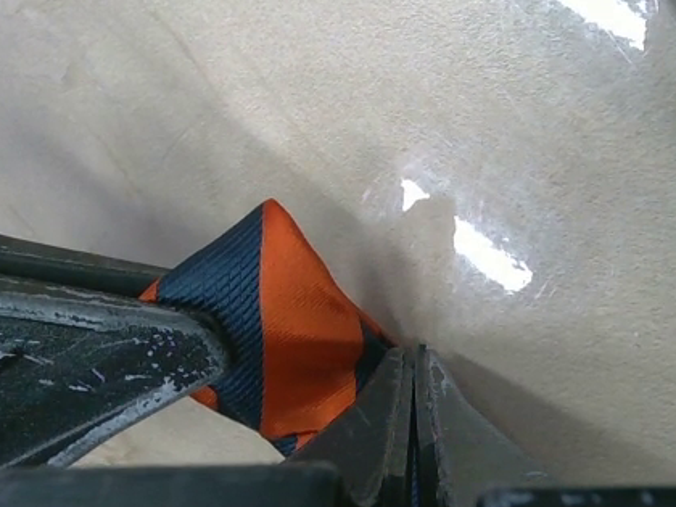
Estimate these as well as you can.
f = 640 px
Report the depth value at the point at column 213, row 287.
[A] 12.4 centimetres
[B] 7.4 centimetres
[A] 12.4 centimetres
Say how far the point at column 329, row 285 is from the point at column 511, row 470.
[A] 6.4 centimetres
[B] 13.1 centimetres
[A] 6.4 centimetres
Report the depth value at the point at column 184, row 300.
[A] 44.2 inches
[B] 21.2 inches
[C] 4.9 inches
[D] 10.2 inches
[C] 4.9 inches
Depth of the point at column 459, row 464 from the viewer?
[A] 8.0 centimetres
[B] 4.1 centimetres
[A] 8.0 centimetres
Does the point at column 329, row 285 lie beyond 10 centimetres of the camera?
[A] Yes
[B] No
[A] Yes
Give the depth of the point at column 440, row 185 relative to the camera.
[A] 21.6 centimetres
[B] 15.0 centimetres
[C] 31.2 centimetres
[B] 15.0 centimetres
